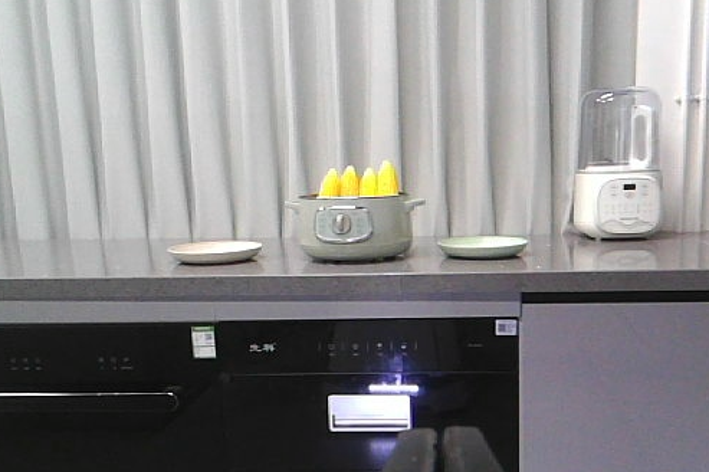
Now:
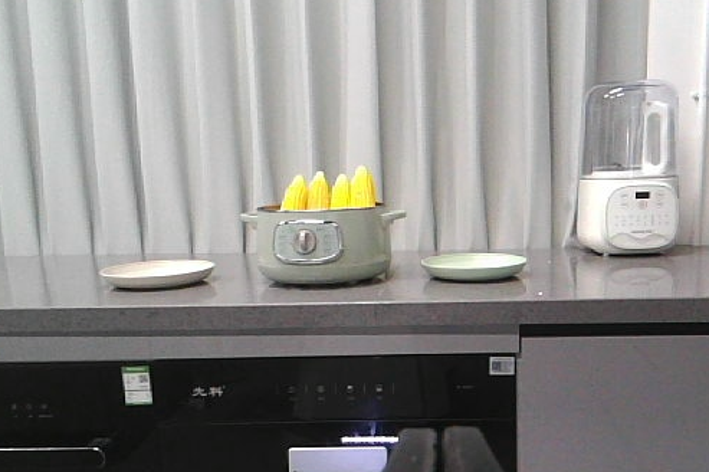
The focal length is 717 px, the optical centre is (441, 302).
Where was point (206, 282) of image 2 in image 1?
[254, 260]
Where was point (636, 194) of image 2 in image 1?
[624, 186]
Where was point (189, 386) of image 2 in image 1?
[246, 343]
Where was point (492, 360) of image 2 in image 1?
[498, 323]
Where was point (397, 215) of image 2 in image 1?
[418, 202]
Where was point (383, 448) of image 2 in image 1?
[406, 397]
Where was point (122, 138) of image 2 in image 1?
[175, 136]
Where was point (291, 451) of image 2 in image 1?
[330, 398]
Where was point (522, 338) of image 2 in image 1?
[523, 305]
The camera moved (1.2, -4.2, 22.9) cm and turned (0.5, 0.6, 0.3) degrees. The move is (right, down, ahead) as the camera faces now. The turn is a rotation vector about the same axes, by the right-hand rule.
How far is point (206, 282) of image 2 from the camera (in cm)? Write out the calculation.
In image 1: (254, 260)
Lens distortion: small
With the camera's turn undone = (254, 260) rotated by (-0.5, -0.6, -0.3) degrees = (246, 267)
Shift in x = 246 - 206 = 40 px
Pixels from centre = 246 - 441 = -195 px
Depth = (focal length * move right - pixels from centre * move ahead) / shift = (717 * 1.2 - (-195) * 22.9) / 40 = (860.4 - (-4465.5)) / 40 = 5325.9 / 40 = 133.1 cm
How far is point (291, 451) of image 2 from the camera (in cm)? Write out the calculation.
In image 1: (330, 398)
Lens distortion: small
With the camera's turn undone = (330, 398) rotated by (-0.5, -0.6, -0.3) degrees = (323, 405)
Shift in y = 405 - 451 = -46 px
Pixels from centre = 405 - 302 = 103 px
Depth = (focal length * move down - pixels from centre * move ahead) / shift = (717 * (-4.2) - 103 * 22.9) / (-46) = (-3011.4 - 2358.7) / (-46) = -5370.1 / (-46) = 116.7 cm
